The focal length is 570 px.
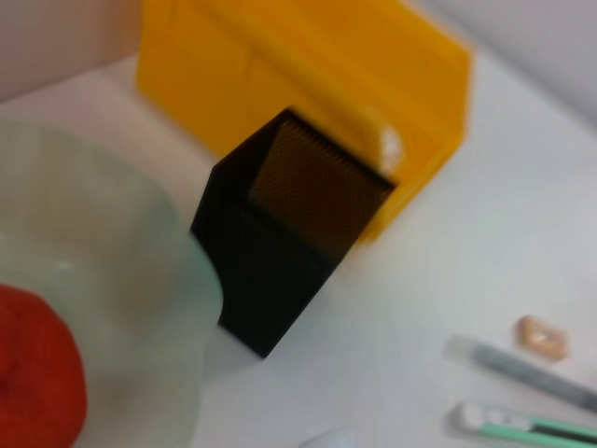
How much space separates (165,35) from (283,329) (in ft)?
0.681

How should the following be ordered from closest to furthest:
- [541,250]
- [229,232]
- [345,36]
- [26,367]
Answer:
[26,367] < [229,232] < [345,36] < [541,250]

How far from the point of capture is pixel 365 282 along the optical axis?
40.2cm

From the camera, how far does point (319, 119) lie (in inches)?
13.25

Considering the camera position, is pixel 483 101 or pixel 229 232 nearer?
pixel 229 232

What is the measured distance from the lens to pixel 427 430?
346 mm

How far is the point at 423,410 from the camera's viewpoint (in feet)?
1.163

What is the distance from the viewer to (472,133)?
57.9 cm

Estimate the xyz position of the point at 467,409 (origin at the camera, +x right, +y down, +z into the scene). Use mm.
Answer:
(111, 116, 364)

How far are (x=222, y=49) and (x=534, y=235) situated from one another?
32.2 centimetres

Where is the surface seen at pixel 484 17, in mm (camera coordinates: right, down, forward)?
(229, -250, 683)

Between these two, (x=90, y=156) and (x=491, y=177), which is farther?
(x=491, y=177)

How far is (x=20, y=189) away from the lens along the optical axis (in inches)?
12.20

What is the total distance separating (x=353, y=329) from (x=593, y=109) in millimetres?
480

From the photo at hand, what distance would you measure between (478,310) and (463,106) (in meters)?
0.150

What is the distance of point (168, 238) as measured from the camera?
0.302 m

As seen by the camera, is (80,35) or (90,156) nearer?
(90,156)

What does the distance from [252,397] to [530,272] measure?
0.274 meters

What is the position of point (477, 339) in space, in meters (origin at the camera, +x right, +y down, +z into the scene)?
(0.131, 0.080, 0.405)

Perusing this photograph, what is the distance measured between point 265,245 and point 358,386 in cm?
12.8

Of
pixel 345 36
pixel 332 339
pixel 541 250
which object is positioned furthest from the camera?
pixel 541 250

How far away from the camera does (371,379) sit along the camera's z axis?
35.4cm

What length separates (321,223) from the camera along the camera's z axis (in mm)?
301
